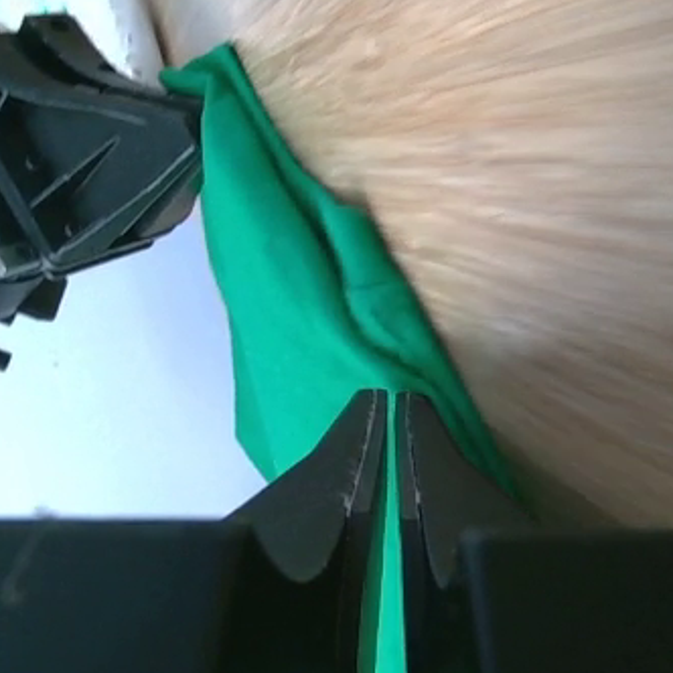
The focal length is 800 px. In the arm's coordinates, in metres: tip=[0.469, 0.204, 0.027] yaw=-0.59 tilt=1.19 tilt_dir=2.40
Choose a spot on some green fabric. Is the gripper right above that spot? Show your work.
Green fabric: pixel (329, 323)
Going straight down, the gripper lands at: (440, 393)
Offset right in the image ≈ -0.026 m
Offset up in the image ≈ 0.001 m
Image right, in the arm's axes = (cos(yaw), sin(yaw)) = (cos(-0.59), sin(-0.59)) = (0.831, -0.556)
Image up, in the arm's axes = (-sin(yaw), cos(yaw)) = (0.556, 0.831)
Move = offset right × image right + offset up × image up = -0.026 × (0.831, -0.556) + 0.001 × (0.556, 0.831) = (-0.021, 0.015) m
Target = tip + move = (0.469, 0.204) + (-0.021, 0.015) = (0.448, 0.219) m
Distance to move = √((-0.021)² + 0.015²) = 0.026 m
Lined up (within 0.02 m)? 0.026 ≥ 0.02, so no
